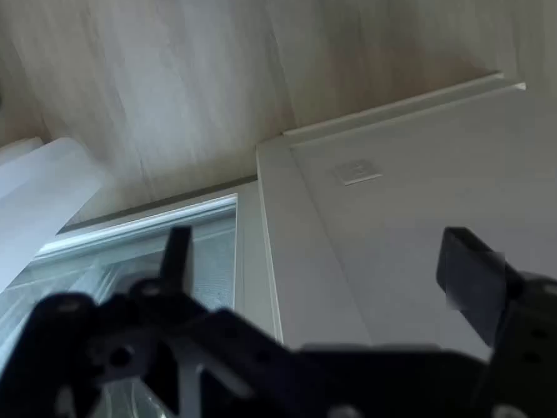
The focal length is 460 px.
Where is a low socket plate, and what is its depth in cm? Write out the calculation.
Location: (356, 172)
Opposite edges: (335, 177), (375, 166)
Span in the image = sqrt((375 - 335)^2 + (177 - 166)^2) = 41 px
Actual span ≈ 7.7 cm
Distance = focal length * actual span / span in the image = 460 * 7.7 / 41 = 86.4 cm
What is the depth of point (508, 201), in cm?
59.6
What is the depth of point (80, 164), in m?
1.259
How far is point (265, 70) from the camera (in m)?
1.225
